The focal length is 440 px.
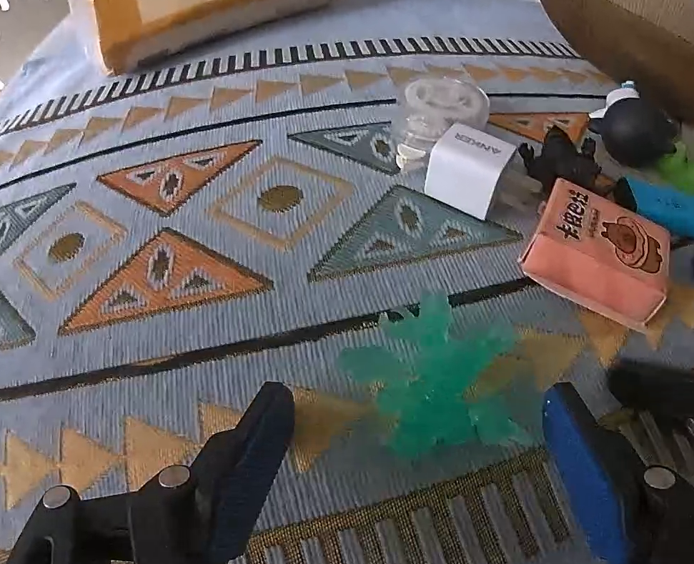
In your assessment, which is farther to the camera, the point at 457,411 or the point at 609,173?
the point at 609,173

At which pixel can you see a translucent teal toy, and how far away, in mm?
(436, 377), 128 mm

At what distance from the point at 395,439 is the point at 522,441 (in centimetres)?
3.8

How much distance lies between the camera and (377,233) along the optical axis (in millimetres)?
165

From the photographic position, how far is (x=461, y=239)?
0.535 feet

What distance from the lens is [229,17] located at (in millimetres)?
258

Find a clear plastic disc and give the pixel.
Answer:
(439,105)

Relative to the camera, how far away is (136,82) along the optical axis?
241 mm

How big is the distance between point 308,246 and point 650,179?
183 mm

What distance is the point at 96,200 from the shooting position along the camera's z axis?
0.177 metres

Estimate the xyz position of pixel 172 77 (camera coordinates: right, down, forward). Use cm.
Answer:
(-11.4, -12.6, 24.1)

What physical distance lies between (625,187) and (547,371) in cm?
10.6

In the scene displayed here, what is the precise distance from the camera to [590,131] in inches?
8.42

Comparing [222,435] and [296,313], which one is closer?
[222,435]

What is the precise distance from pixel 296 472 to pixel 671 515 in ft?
0.305

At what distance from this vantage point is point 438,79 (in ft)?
0.694

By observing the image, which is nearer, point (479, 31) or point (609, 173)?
point (609, 173)

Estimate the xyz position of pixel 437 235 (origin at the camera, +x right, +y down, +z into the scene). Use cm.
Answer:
(3.4, -1.8, 16.5)

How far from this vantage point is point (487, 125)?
0.210 m
